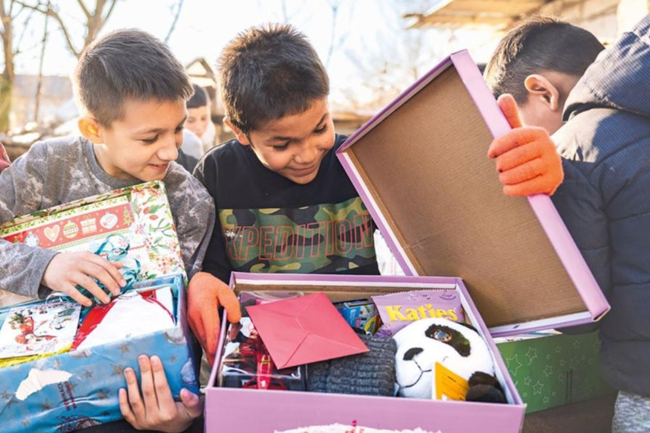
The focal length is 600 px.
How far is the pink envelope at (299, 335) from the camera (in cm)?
109.5
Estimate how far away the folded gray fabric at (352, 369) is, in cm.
101.9
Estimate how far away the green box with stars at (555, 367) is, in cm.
131.9
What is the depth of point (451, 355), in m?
1.040
